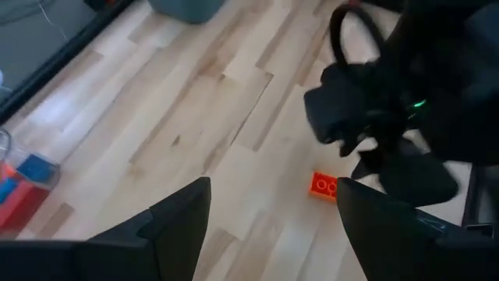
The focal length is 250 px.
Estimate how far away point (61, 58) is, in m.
0.473
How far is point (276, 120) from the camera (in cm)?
44.0
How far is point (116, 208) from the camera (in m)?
0.376
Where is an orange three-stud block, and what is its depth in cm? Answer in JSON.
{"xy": [323, 186], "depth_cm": 38.1}
